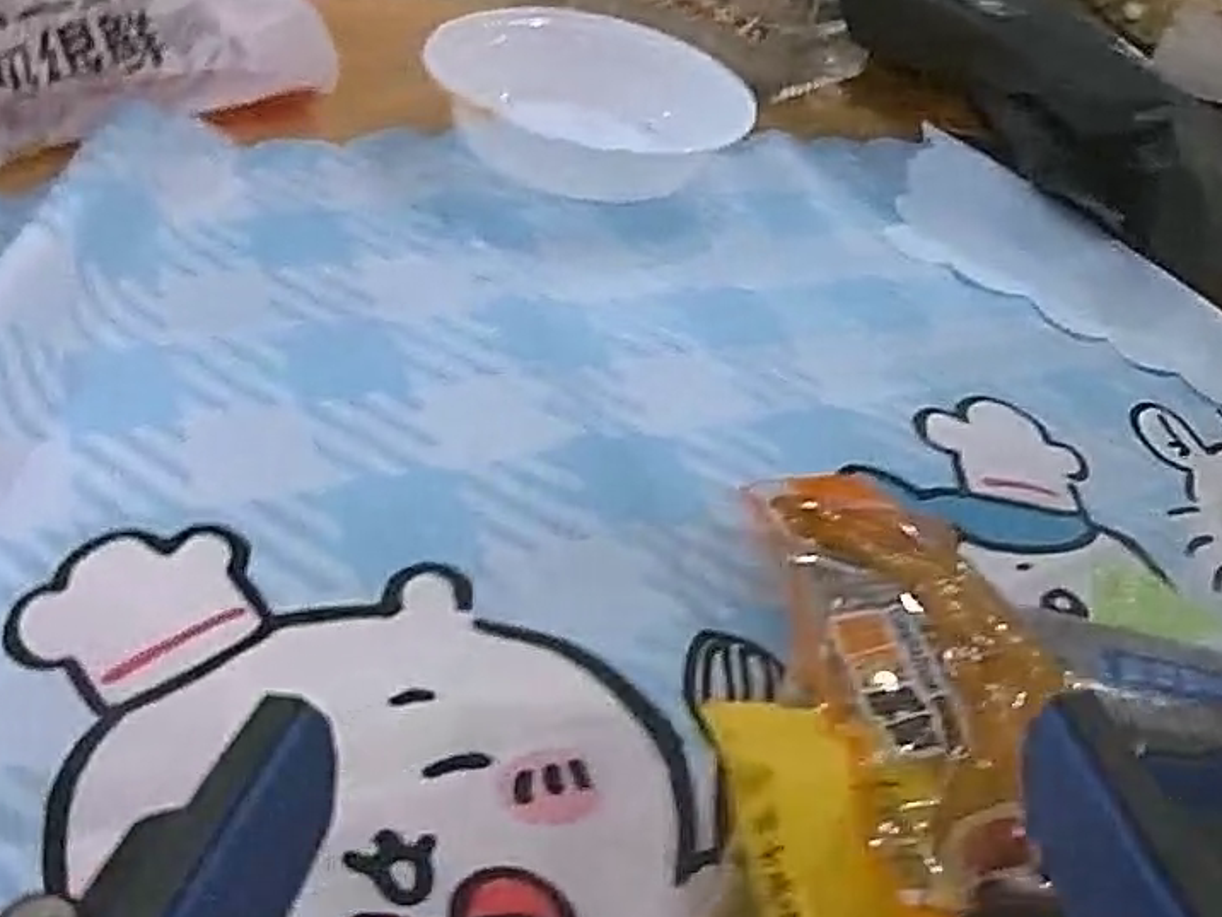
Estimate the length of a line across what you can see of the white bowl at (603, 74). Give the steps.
Actual size ≈ 13.1 cm
Opposite edges: (427, 71), (737, 140)
Apparent size = √((737 − 427)² + (140 − 71)²) = 318 px
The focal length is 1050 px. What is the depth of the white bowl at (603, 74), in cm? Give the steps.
Depth = focal length × actual size / apparent size = 1050 × 13.1 / 318 = 43.3 cm
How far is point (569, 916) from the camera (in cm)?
19.6
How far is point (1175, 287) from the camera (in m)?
0.476
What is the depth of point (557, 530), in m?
0.278
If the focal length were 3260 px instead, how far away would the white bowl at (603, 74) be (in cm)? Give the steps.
Depth = focal length × actual size / apparent size = 3260 × 13.1 / 318 = 134.3 cm
